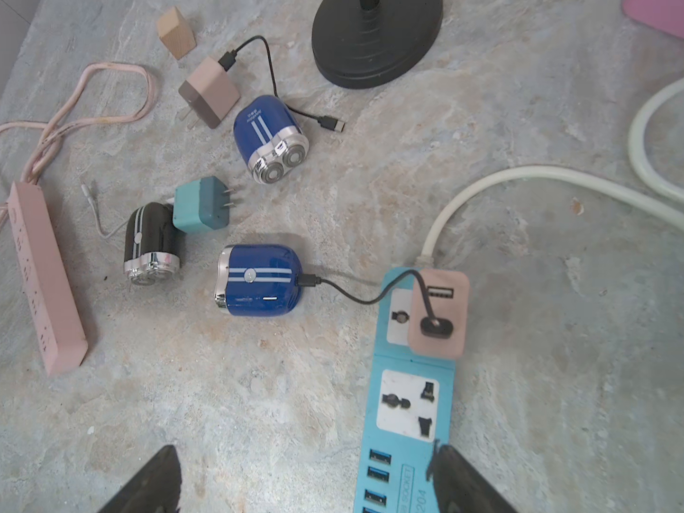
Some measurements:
distance camera the plug at (434, 337)
Options: 0.159m | 0.730m | 0.074m | 0.340m
Answer: 0.159m
Where does the plug at (434, 337) sit laterally compared with the fingertips?
Options: 0.063m right | 0.063m left
Answer: 0.063m right
left/right + up/down from the gripper's centerline to the teal adapter
Options: 0.098m left / 0.018m up | 0.098m right / 0.018m up
Answer: 0.098m left / 0.018m up
distance gripper fingertips→the blue power strip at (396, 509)?
Options: 0.077m | 0.134m
Answer: 0.134m
Approach-axis distance from fingertips to the teal adapter, please.
Options: 0.115m | 0.228m
Answer: 0.228m
